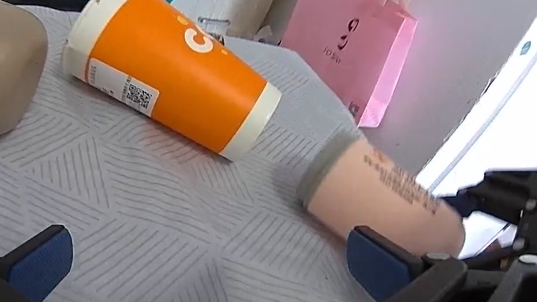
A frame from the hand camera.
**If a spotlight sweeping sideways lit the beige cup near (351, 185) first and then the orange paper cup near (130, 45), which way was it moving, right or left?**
left

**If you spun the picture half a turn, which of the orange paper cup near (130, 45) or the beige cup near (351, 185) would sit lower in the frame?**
the orange paper cup

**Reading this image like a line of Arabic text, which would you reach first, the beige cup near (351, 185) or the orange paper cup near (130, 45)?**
the beige cup

